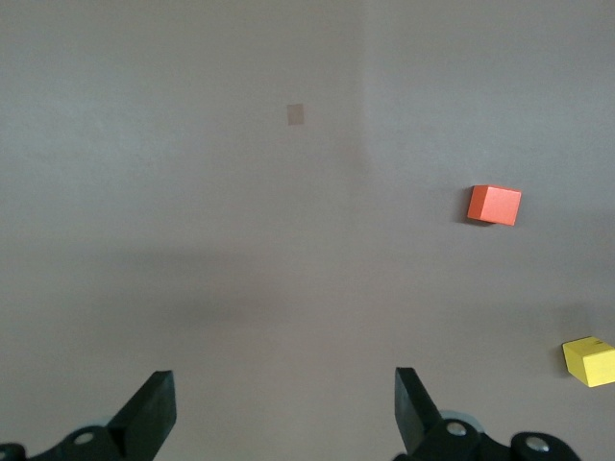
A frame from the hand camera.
the spot at (106, 177) z-depth: 22.1in
the spot at (258, 424) z-depth: 23.8in
the spot at (73, 82) z-depth: 21.5in
the spot at (333, 402) z-depth: 23.5in
the spot at (164, 46) z-depth: 21.1in
the spot at (409, 268) z-depth: 22.4in
real distance the spot at (409, 268) to the spot at (106, 177): 19.0in
distance from camera to the spot at (45, 209): 22.5in
